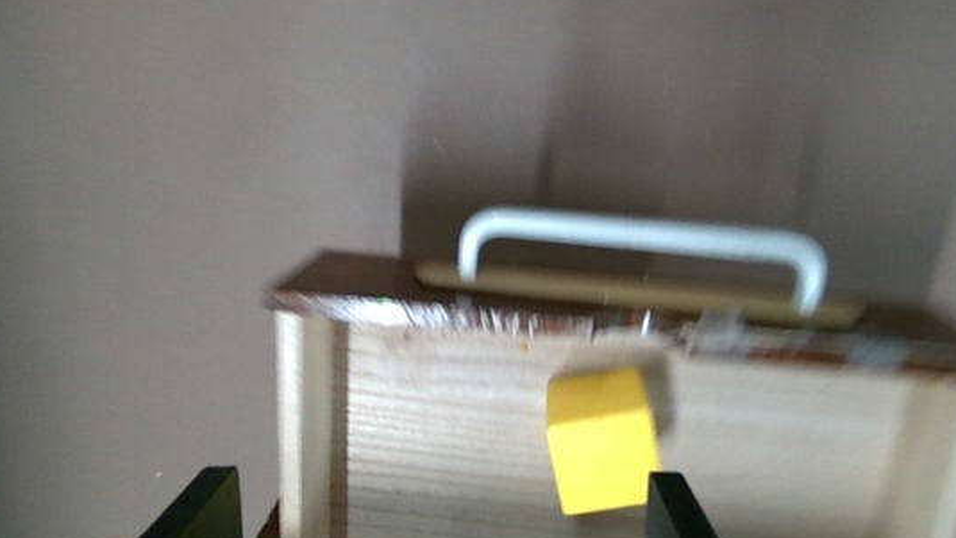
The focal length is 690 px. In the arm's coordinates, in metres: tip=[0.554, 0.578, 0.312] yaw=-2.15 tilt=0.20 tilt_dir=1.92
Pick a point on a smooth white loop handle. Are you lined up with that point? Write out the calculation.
Smooth white loop handle: at (520, 224)
Spot straight below the gripper: (531, 196)
Gap right in the image ≈ 0.004 m
Gap up in the image ≈ 0.019 m, after correcting for the viewing angle (in raw pixels, the point is below the landing spot)
Image right, in the arm's axes = (cos(yaw), sin(yaw)) = (cos(-2.15), sin(-2.15)) = (-0.547, -0.837)
Image up, in the arm's axes = (-sin(yaw), cos(yaw)) = (0.837, -0.547)
Move = gap right × image right + gap up × image up = 0.004 × (-0.547, -0.837) + 0.019 × (0.837, -0.547) = (0.014, -0.014) m
New position = tip + move = (0.554, 0.578) + (0.014, -0.014) = (0.568, 0.564) m
Length of the move = √(0.014² + (-0.014)²) = 0.01980 m
Lined up (within 0.02 m)? 0.01980 < 0.02, so yes
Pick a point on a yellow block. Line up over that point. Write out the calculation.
Yellow block: at (601, 417)
Spot straight below the gripper: (531, 196)
Gap right in the image ≈ 0.043 m
Gap up in the image ≈ -0.075 m
Image right, in the arm's axes = (cos(yaw), sin(yaw)) = (cos(-2.15), sin(-2.15)) = (-0.547, -0.837)
Image up, in the arm's axes = (-sin(yaw), cos(yaw)) = (0.837, -0.547)
Move = gap right × image right + gap up × image up = 0.043 × (-0.547, -0.837) + (-0.075) × (0.837, -0.547) = (-0.086, 0.005) m
New position = tip + move = (0.554, 0.578) + (-0.086, 0.005) = (0.468, 0.583) m
Length of the move = √((-0.086)² + 0.005²) = 0.086 m
Lined up before moving (within 0.02 m)? 0.086 ≥ 0.02, so no
